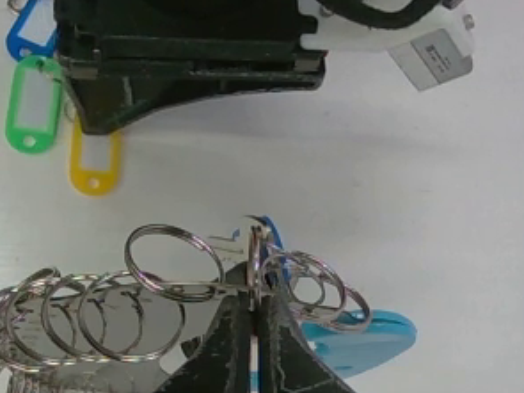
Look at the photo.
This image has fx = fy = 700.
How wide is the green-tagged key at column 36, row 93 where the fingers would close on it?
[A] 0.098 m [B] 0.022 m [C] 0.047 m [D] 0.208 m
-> [B]
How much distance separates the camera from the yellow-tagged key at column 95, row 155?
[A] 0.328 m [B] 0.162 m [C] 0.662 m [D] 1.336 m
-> [A]
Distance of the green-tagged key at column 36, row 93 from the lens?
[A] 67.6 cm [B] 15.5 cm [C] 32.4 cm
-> [C]
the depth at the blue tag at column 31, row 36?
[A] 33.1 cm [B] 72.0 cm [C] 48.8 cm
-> [A]
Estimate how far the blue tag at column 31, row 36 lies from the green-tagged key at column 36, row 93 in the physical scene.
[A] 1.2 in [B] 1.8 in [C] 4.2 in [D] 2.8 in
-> [A]
